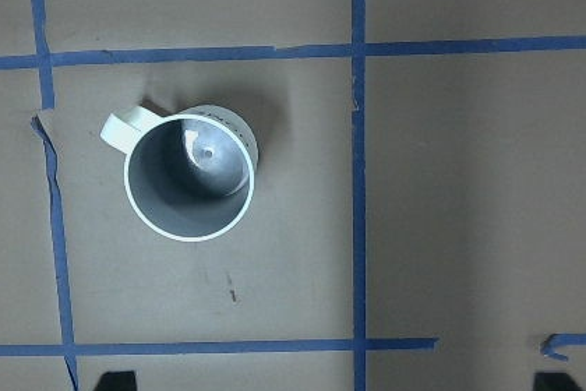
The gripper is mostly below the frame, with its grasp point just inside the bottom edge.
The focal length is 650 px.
Q1. Which way must you shift to be aligned with the cup near column 190, row 178: left or right?
A1. left

Q2. How far forward until the jaws are level with the cup near column 190, row 178? Roughly is fine.
A2. roughly 35 centimeters

